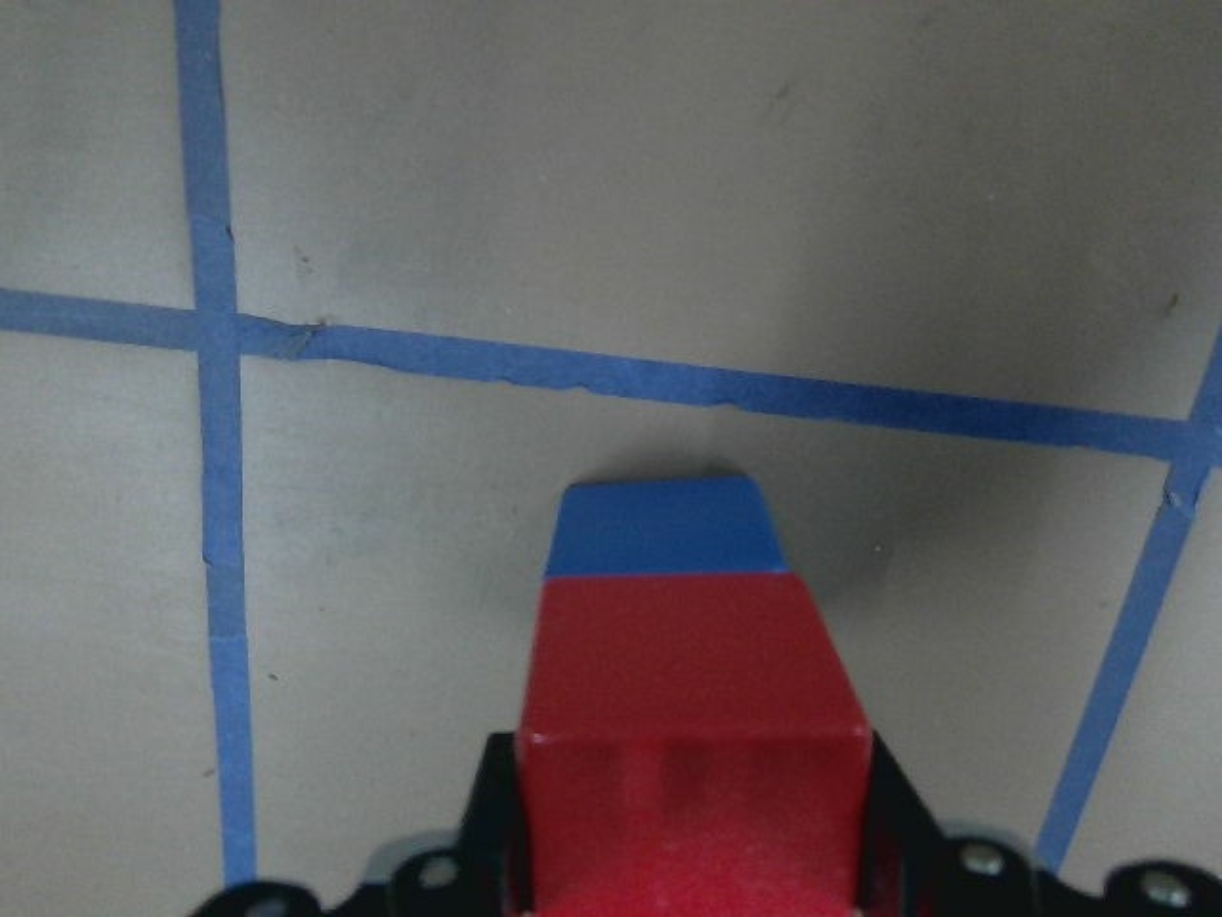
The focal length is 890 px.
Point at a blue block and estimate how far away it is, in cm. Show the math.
Location: (694, 524)
Edges: (557, 529), (771, 524)
Apparent size = sqrt((771 - 557)**2 + (529 - 524)**2) = 214 px
Real size ~ 4.6 cm
Depth = focal length * real size / apparent size = 890 * 4.6 / 214 = 19.1 cm
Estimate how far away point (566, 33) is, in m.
0.18
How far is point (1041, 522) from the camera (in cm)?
22.1
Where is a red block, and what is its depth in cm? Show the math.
Location: (694, 736)
Edges: (518, 745), (869, 745)
Apparent size = 869 - 518 = 351 px
Real size ~ 4.9 cm
Depth = focal length * real size / apparent size = 890 * 4.9 / 351 = 12.4 cm
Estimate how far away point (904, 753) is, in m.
0.25
